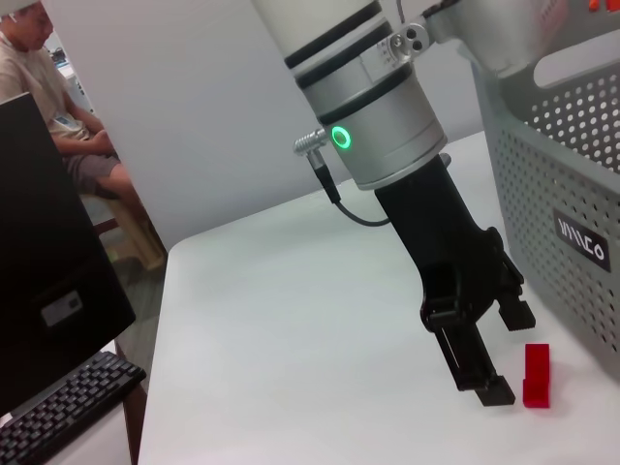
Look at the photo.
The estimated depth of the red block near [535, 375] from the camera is 38.6 cm.
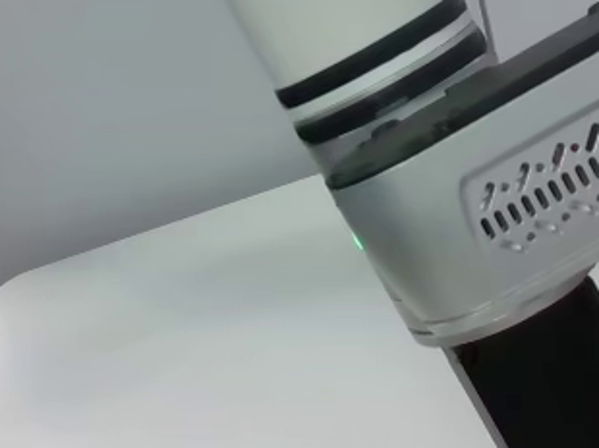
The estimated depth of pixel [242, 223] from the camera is 75.1 cm.
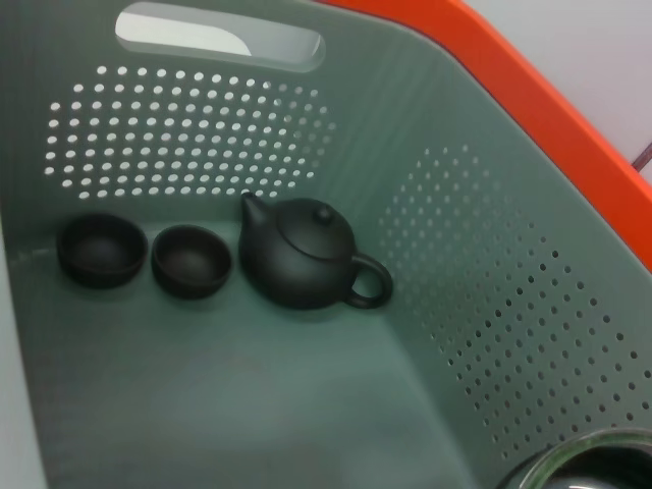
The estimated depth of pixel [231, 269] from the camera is 37.8 cm.
